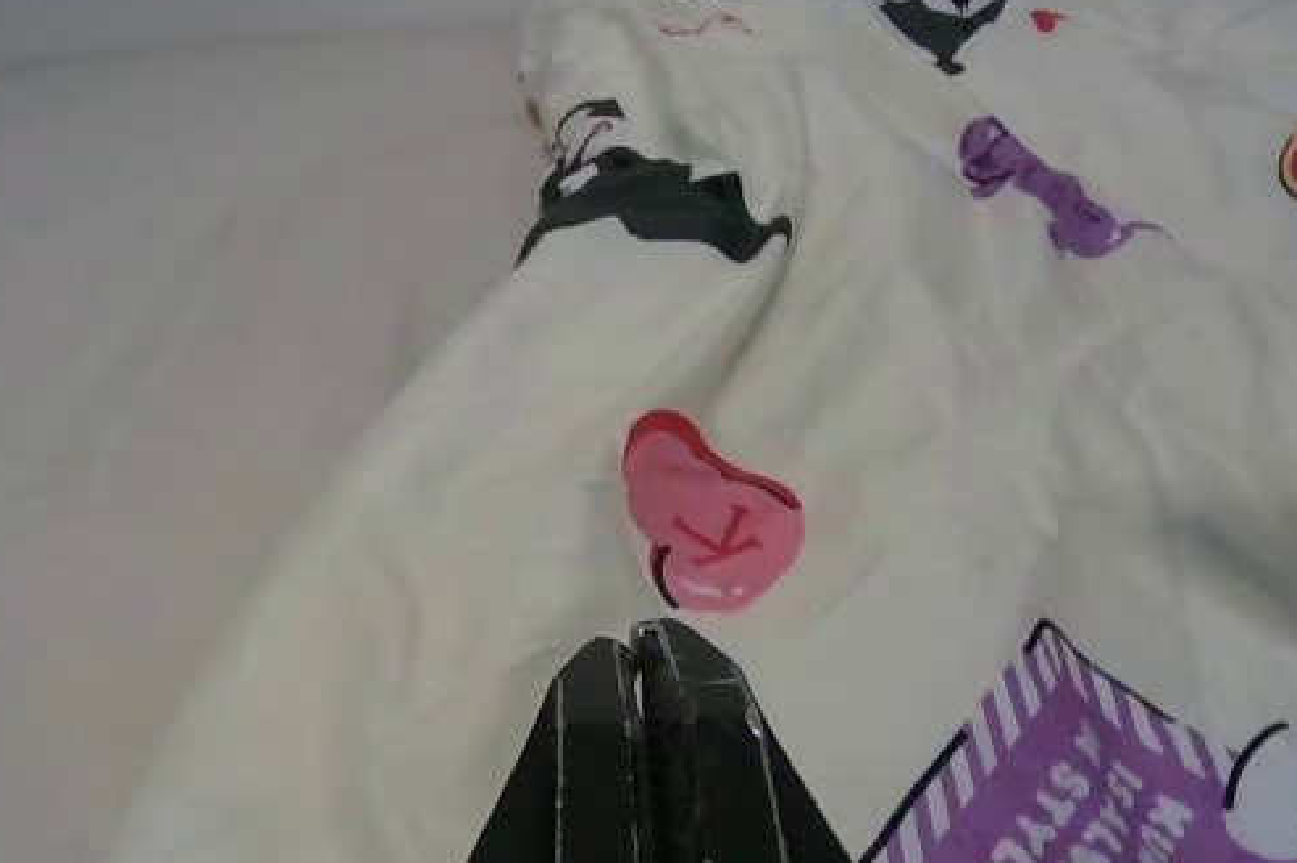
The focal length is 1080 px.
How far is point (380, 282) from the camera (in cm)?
49.6
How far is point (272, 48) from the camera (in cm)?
83.0
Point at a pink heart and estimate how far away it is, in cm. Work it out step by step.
Pixel: (709, 517)
Edge pixels: (622, 472), (780, 581)
Apparent size = √((780 - 622)² + (581 - 472)²) = 192 px
Physical size ≈ 5.6 cm
Depth = focal length · physical size / apparent size = 1080 · 5.6 / 192 = 31.5 cm
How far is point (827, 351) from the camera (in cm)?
39.2
